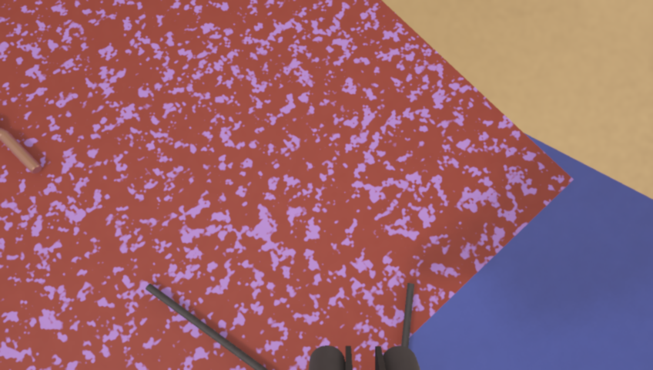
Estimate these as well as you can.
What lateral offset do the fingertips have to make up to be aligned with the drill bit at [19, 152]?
left: 18.6 centimetres
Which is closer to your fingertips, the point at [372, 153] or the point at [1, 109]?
the point at [372, 153]
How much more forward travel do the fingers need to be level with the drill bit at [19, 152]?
8.6 centimetres
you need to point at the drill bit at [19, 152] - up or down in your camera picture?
up
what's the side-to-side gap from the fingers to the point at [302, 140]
left: 3.0 centimetres
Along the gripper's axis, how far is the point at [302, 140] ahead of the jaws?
10.4 centimetres
